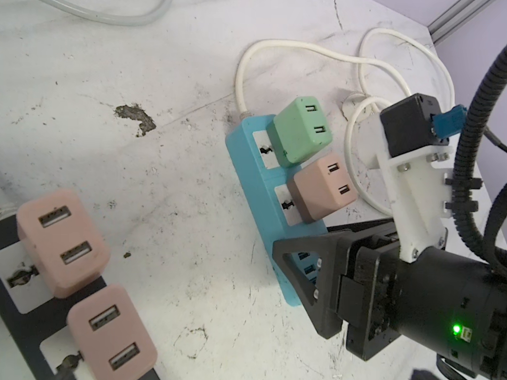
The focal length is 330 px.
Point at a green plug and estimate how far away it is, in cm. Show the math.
Location: (300, 130)
Endpoints: (271, 143), (325, 118)
Apparent size = √((325 - 271)² + (143 - 118)²) = 60 px
Actual size ≈ 4.9 cm
Depth = focal length · actual size / apparent size = 330 · 4.9 / 60 = 27.0 cm
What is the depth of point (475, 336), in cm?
16.8
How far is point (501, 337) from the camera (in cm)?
16.1
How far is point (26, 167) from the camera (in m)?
0.22
